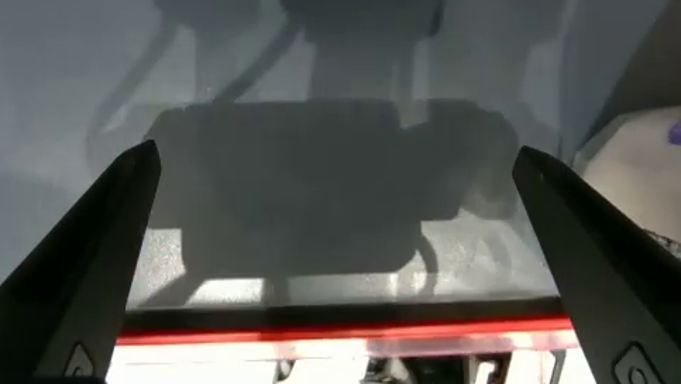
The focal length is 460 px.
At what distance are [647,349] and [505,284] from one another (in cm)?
7.5

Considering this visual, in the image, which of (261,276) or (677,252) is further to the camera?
(261,276)

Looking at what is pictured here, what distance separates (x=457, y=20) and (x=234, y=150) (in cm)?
7.7

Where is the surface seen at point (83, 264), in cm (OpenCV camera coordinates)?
(-4.8, 1.4, 8.3)

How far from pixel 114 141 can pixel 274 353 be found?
87 mm

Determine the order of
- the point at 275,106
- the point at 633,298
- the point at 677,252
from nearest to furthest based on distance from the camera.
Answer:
the point at 633,298
the point at 677,252
the point at 275,106

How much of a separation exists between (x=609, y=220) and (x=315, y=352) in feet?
0.323

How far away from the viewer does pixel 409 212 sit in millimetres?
151

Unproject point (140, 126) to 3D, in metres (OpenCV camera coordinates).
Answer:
(-0.059, -0.019, 0.133)

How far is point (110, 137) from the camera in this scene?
0.435 ft

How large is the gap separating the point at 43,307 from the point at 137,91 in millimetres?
76

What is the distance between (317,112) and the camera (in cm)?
14.0

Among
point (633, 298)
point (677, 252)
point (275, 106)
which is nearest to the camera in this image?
point (633, 298)

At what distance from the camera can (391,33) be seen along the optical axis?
0.138m

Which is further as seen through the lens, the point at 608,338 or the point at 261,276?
the point at 261,276

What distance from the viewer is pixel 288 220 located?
0.145 m

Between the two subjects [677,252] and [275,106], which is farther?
[275,106]

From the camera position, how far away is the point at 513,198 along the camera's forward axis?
0.498 feet

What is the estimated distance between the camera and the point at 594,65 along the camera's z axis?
148 millimetres

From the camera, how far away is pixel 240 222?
143mm

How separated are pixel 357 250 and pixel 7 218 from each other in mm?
108

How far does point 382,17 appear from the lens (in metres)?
0.137

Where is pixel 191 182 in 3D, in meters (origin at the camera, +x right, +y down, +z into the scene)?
(-0.045, -0.003, 0.138)
